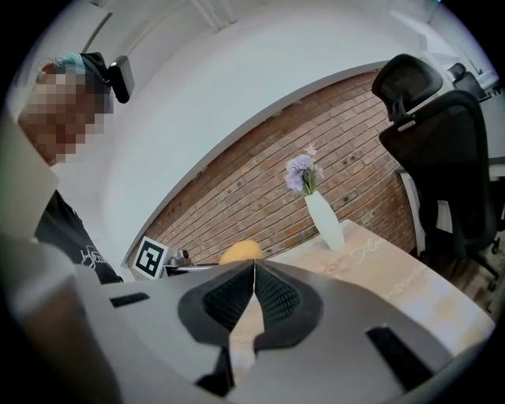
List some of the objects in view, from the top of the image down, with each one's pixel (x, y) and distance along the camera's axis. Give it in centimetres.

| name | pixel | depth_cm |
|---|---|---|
| purple flower bouquet | [303, 176] | 33.2 |
| white vase | [326, 221] | 33.7 |
| orange round object | [246, 249] | 20.7 |

